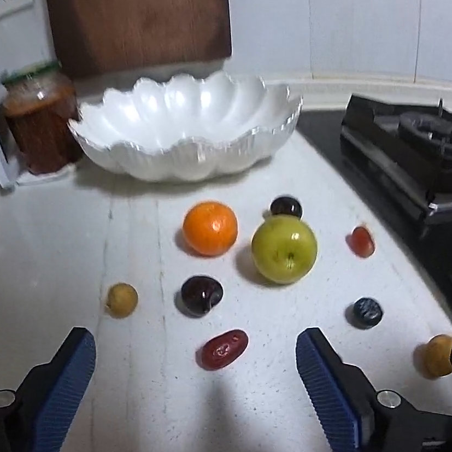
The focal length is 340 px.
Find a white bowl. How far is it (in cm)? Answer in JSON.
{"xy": [188, 128], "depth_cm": 47.1}
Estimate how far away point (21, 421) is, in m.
0.07
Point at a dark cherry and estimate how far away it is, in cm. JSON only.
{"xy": [200, 293], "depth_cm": 22.2}
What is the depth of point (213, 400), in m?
0.18
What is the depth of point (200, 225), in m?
0.26
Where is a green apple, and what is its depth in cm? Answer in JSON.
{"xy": [285, 244], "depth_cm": 22.3}
